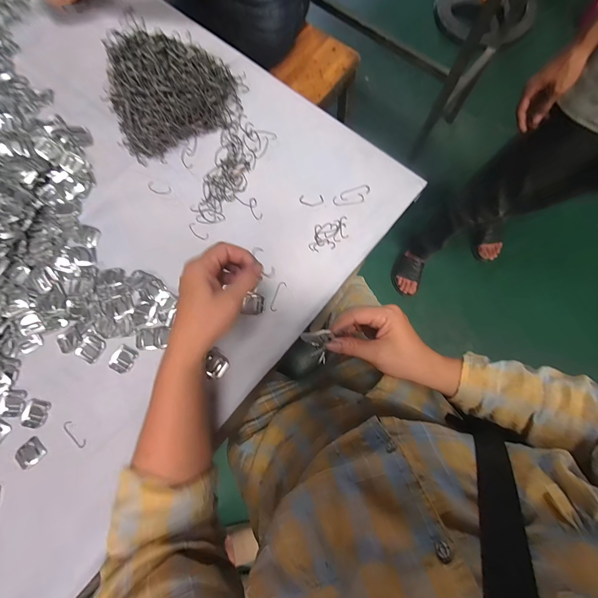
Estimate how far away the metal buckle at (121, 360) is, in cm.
42.1
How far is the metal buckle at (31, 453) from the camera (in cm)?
40.0
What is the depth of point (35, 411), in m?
0.405
